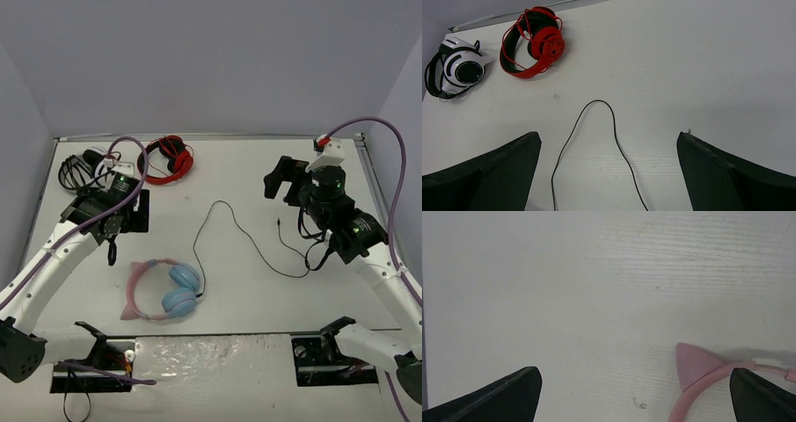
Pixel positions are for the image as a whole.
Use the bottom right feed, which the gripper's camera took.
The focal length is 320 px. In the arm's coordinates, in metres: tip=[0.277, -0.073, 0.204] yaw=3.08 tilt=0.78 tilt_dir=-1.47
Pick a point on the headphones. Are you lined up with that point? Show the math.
Headphones: at (695, 366)
Spot straight below the gripper: (672, 331)
Gap right in the picture ≈ 0.025 m
Gap up in the picture ≈ -0.036 m
Picture right, in the arm's axes = (cos(yaw), sin(yaw)) = (cos(3.08), sin(3.08)) = (-0.998, 0.062)
Picture up, in the arm's axes = (-sin(yaw), cos(yaw)) = (-0.062, -0.998)
Move = gap right × picture right + gap up × picture up = 0.025 × (-0.998, 0.062) + (-0.036) × (-0.062, -0.998) = (-0.023, 0.037) m
Goal = tip + move = (0.277, -0.073) + (-0.023, 0.037) = (0.254, -0.036) m
Distance to move = √((-0.023)² + 0.037²) = 0.044 m
Lined up (within 0.02 m)? 0.044 ≥ 0.02, so no
